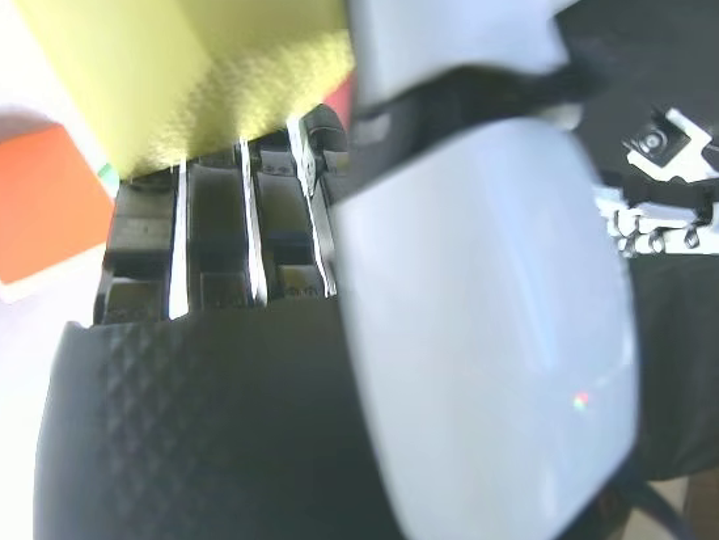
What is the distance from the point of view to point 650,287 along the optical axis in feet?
2.52

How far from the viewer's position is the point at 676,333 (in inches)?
30.54

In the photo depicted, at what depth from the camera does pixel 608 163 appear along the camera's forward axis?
0.67m

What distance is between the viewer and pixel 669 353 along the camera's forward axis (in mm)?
792
